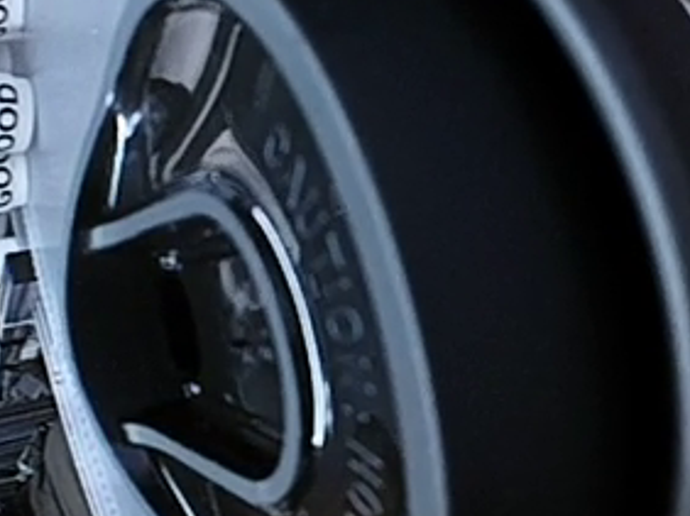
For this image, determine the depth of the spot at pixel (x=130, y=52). The spot at pixel (x=130, y=52) sits about 7.7cm away.
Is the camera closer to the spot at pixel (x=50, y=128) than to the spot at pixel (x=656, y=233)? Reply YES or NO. NO
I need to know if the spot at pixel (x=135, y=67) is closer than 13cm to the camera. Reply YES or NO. YES
